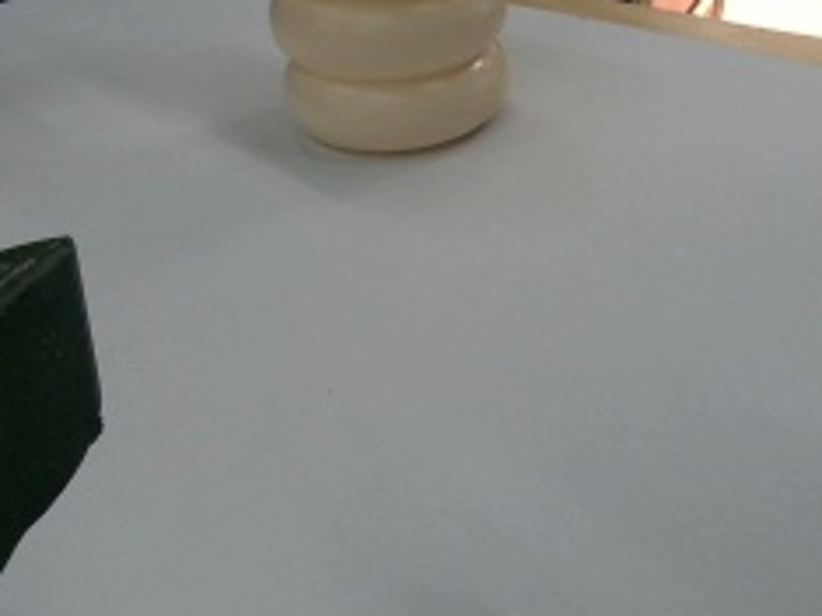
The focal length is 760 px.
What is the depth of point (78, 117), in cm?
38.9
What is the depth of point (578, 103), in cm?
35.8
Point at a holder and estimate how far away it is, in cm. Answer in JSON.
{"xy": [386, 5], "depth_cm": 29.1}
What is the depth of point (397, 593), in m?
0.161
